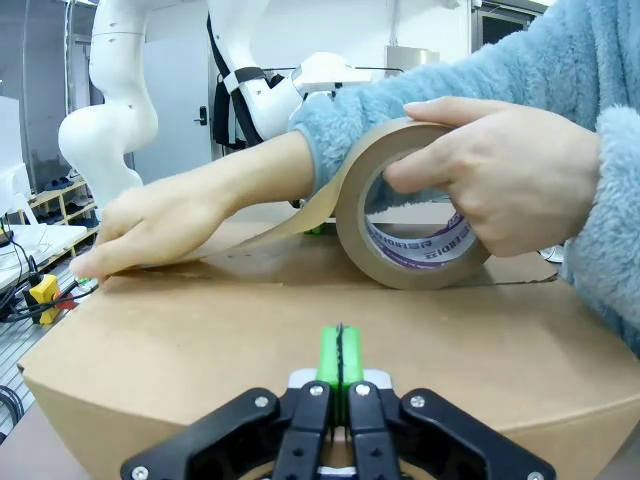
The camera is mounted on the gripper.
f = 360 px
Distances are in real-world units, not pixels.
| the point at (x=32, y=133) / the point at (x=86, y=30) distance | 135 cm. |
| the point at (x=47, y=31) camera distance | 229 cm. |
| the point at (x=7, y=158) to the point at (x=368, y=23) straight line | 310 cm. |
| the point at (x=288, y=40) depth | 302 cm. |
